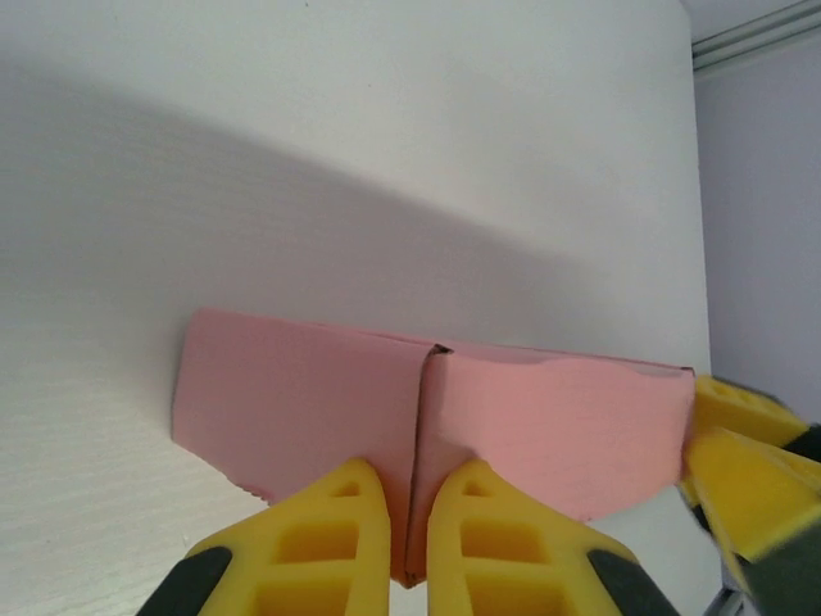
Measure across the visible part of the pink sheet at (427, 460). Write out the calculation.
Physical size ≈ 16.3 cm
Edges: (173, 430), (658, 489)
Size in pixels = √((658 − 173)² + (489 − 430)²) = 489 px
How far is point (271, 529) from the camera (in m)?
0.069
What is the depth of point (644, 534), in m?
0.424
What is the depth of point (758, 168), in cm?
66.4
